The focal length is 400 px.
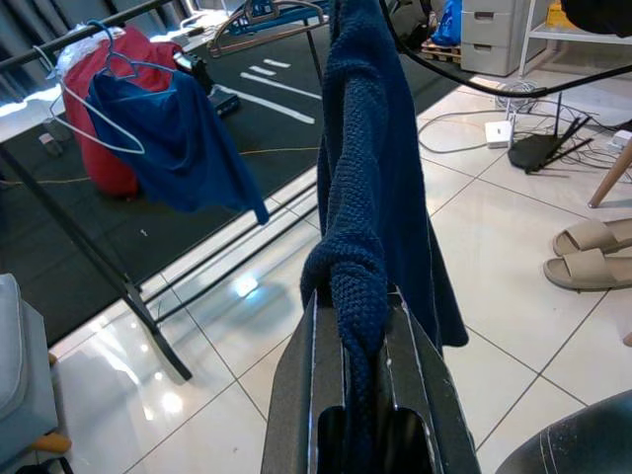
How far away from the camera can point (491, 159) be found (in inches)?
59.36

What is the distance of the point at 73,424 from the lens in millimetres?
1122

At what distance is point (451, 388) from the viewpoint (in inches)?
2.71

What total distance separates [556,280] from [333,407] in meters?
1.214

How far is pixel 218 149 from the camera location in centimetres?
106.7

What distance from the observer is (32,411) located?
92.0 centimetres

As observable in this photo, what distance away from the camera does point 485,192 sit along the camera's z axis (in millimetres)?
1397

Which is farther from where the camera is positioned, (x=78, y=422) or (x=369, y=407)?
(x=78, y=422)

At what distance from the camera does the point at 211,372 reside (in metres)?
1.151

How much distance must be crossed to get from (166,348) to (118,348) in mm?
272

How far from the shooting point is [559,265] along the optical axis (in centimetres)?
110.8

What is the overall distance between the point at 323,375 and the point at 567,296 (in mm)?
1201

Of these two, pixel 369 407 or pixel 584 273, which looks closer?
pixel 369 407

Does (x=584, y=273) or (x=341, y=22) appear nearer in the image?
(x=341, y=22)

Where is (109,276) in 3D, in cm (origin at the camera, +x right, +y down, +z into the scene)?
(-54.5, 10.6, 102.5)

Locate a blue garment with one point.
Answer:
[179, 138]

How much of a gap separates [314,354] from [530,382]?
3.451ft

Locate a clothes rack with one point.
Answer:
[109, 268]

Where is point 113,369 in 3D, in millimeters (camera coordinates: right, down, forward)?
(-642, 419, 1228)
